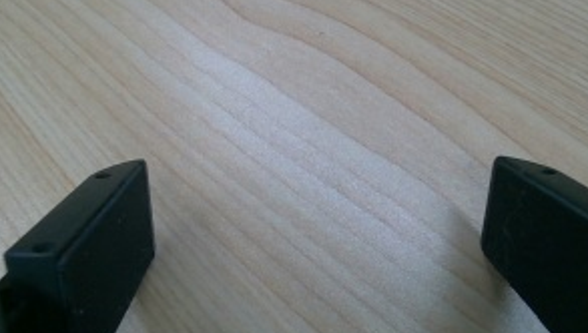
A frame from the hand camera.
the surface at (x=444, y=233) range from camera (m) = 0.11
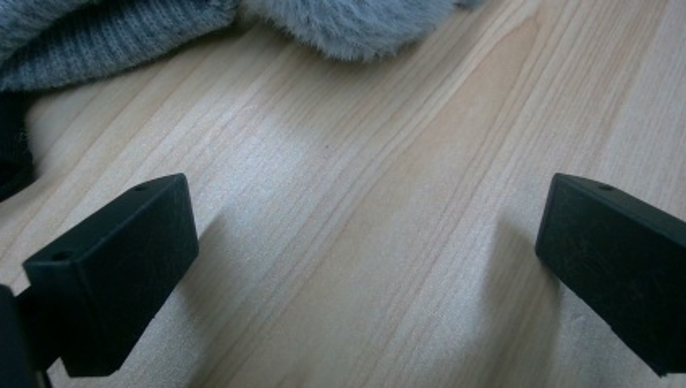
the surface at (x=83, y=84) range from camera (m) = 0.12
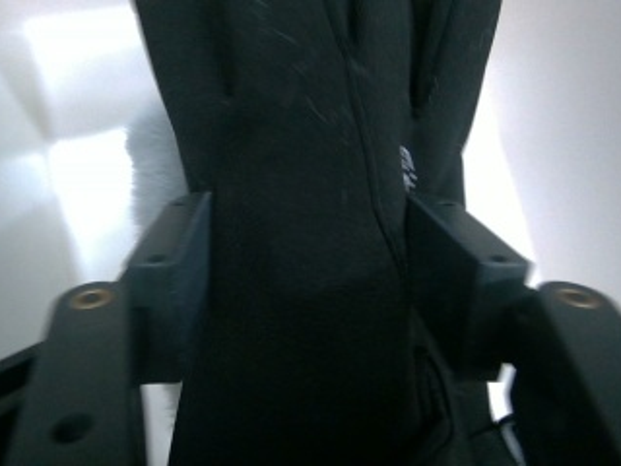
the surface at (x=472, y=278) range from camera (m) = 0.08
